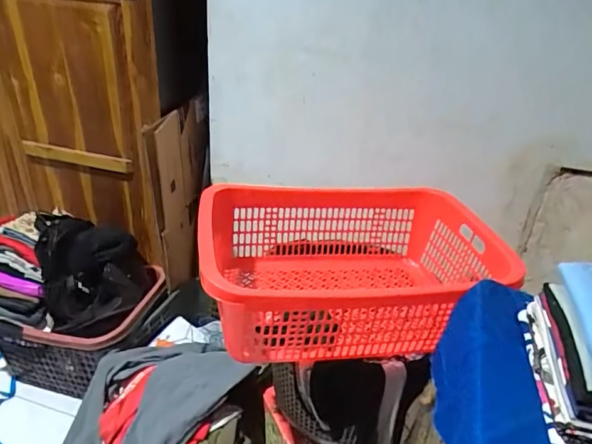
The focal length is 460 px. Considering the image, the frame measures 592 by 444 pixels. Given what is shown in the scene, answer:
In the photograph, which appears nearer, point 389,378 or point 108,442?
point 389,378

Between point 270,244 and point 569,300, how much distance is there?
27.58 inches

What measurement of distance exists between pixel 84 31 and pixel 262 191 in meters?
0.93

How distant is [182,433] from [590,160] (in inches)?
49.82

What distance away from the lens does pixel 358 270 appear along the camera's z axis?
47.39 inches

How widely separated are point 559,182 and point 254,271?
2.892 feet

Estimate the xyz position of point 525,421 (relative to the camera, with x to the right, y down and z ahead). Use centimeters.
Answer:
(30.2, 26.3, 60.4)

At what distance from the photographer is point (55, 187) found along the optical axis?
1.70 m

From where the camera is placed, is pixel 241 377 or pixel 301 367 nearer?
pixel 301 367

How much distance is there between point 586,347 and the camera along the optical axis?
23.21 inches

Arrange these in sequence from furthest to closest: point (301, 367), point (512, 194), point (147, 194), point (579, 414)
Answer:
1. point (147, 194)
2. point (512, 194)
3. point (301, 367)
4. point (579, 414)

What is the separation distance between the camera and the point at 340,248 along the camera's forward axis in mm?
1259

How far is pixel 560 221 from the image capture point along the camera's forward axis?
1.33 meters

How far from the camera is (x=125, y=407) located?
1185 millimetres

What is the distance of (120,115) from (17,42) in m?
0.47

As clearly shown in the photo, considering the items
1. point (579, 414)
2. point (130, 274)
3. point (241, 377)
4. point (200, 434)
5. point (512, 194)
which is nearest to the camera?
point (579, 414)

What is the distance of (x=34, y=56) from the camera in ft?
5.32

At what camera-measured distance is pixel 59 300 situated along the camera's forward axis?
1.46m

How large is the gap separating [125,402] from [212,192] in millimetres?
606

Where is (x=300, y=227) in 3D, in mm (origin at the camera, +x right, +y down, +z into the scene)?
(12, 14, 1201)

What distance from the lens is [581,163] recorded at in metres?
1.25

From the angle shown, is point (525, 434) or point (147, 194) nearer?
point (525, 434)

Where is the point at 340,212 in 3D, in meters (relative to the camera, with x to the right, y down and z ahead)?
(0.117, -0.025, 1.198)
